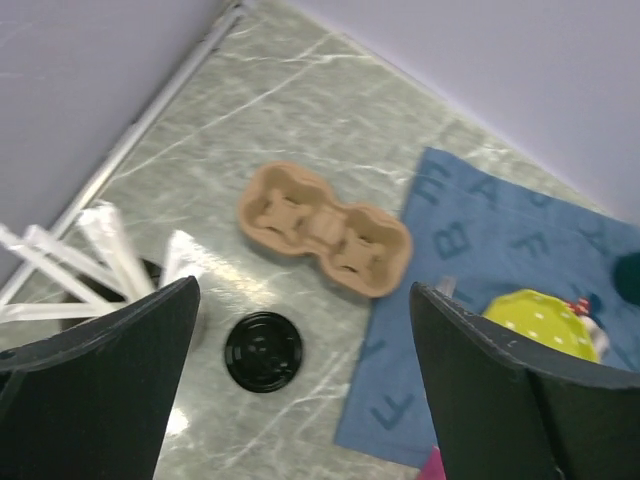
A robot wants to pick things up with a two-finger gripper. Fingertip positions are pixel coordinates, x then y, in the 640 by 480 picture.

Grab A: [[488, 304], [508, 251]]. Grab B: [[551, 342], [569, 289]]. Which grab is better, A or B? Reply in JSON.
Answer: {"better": "B", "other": "finger_hits_object"}

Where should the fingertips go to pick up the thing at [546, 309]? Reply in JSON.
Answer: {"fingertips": [[545, 327], [552, 293]]}

